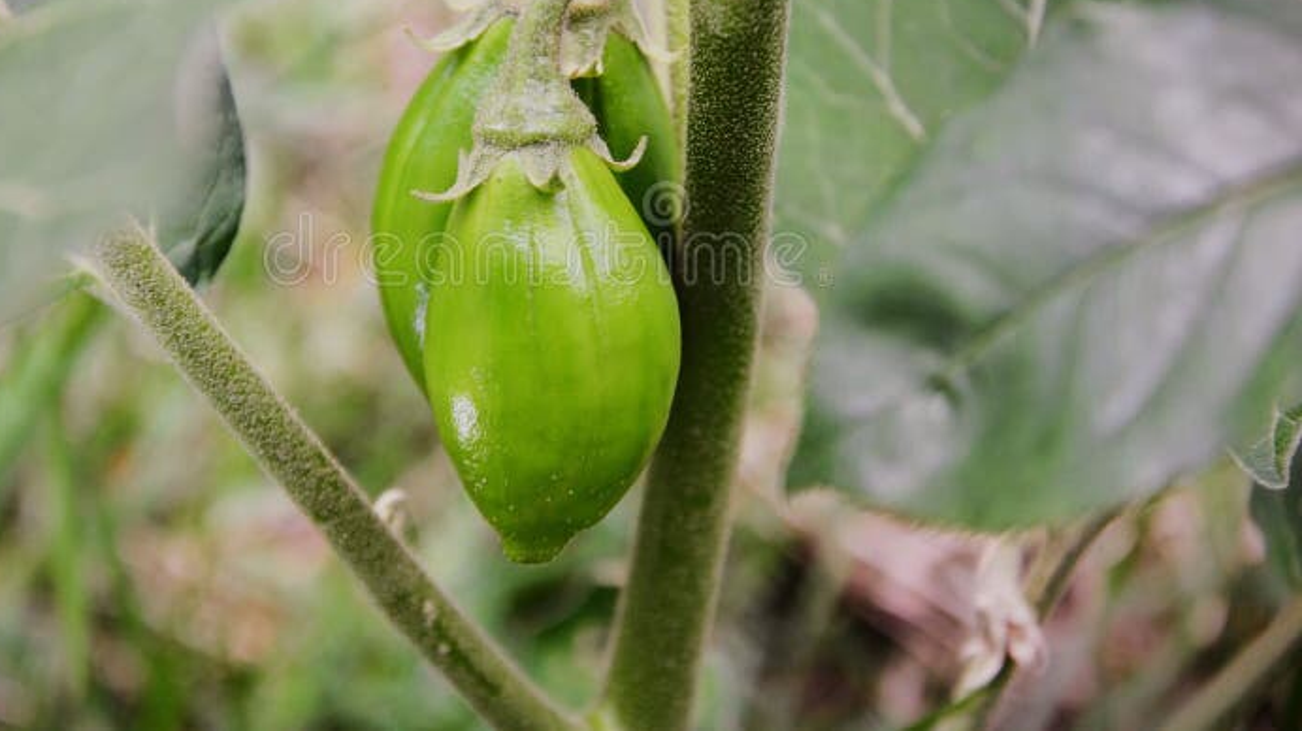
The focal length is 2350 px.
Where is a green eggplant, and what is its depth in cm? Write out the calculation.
Position in the image: (549, 351)
Edges: (541, 558), (568, 151)
Size in pixels = √((568 − 541)² + (558 − 151)²) = 408 px
Actual size ≈ 5.2 cm
Depth = focal length × actual size / size in pixels = 2350 × 5.2 / 408 = 30.0 cm
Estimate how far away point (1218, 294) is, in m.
0.235
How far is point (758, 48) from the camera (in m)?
0.291
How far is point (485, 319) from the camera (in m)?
0.295
